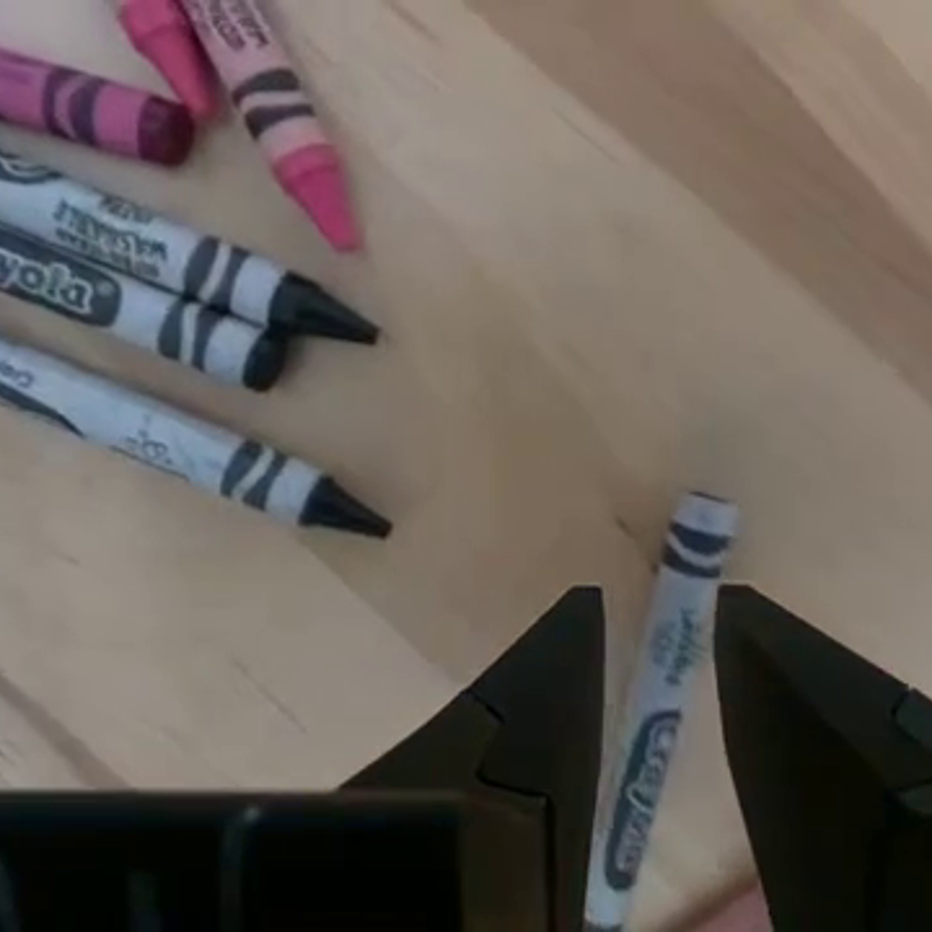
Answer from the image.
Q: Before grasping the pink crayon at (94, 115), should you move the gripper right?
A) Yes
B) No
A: B
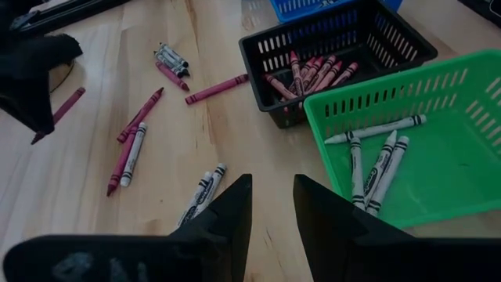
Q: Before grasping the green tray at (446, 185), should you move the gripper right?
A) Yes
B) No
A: A
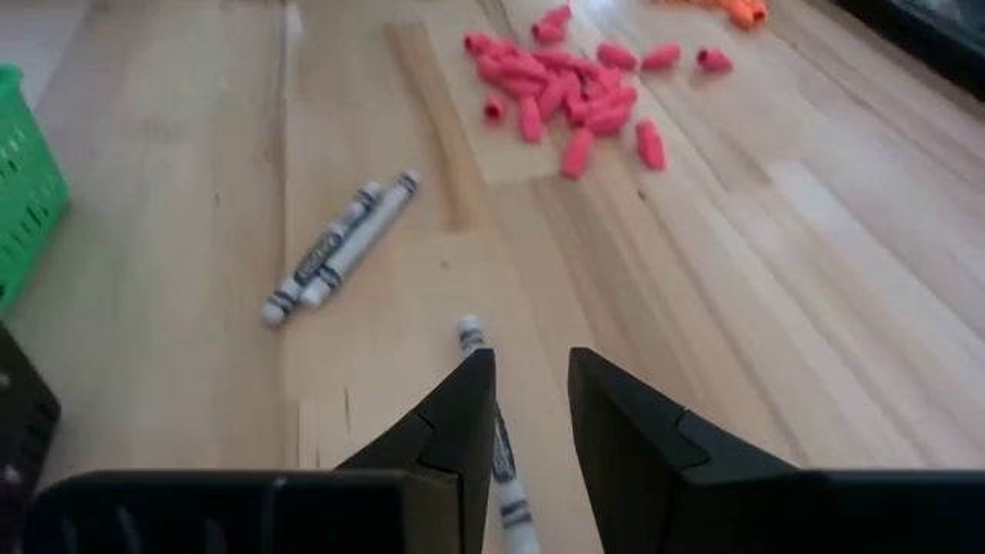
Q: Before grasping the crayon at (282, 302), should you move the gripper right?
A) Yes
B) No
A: B
